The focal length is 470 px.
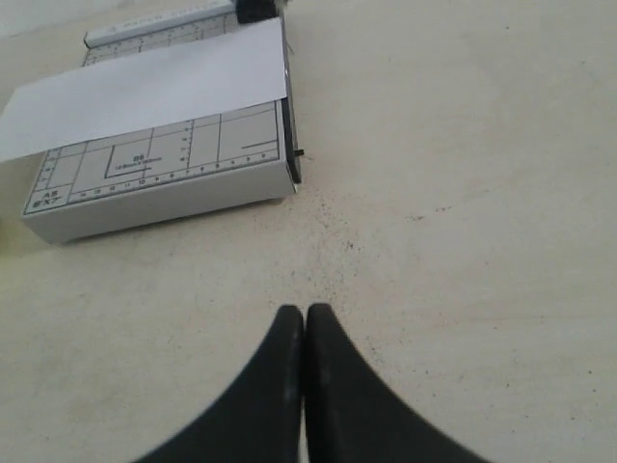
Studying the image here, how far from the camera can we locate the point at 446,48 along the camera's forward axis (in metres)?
0.380

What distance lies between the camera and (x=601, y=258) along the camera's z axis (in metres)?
0.243

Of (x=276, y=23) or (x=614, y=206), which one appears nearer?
(x=614, y=206)

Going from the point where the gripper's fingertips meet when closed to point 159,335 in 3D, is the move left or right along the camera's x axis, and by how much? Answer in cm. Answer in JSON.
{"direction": "left", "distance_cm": 8.3}

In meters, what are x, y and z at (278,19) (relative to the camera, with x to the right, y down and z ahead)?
(-0.024, -0.159, 0.397)

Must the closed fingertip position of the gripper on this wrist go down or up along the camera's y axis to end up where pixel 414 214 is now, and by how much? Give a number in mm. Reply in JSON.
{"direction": "up", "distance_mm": 30}

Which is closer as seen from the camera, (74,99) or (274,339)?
(274,339)

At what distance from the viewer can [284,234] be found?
29.6 centimetres

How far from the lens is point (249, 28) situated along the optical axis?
0.398m

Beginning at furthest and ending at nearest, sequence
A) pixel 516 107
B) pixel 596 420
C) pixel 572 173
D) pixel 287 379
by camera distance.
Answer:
pixel 516 107, pixel 572 173, pixel 596 420, pixel 287 379

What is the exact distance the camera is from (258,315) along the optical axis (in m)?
0.264

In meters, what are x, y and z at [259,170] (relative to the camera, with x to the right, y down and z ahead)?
(-0.029, -0.025, 0.290)

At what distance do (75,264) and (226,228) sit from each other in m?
0.104

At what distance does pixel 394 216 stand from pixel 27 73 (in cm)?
44.6

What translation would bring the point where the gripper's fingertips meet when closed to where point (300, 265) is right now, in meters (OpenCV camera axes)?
(-0.004, 0.000, 0.159)

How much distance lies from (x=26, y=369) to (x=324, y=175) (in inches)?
8.38

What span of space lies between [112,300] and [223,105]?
148mm

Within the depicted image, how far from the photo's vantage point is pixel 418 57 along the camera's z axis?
1.250 ft

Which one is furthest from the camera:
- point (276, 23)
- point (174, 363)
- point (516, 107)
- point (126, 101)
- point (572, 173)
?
point (276, 23)

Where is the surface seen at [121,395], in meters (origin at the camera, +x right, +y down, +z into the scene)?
(-0.097, 0.097, 0.252)

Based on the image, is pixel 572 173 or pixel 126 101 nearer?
pixel 572 173

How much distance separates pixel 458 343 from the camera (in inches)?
9.08

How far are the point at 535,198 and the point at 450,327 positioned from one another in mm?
95

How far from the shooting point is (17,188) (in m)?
0.386

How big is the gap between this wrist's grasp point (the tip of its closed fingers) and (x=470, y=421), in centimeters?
12.8

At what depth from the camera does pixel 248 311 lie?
0.877ft
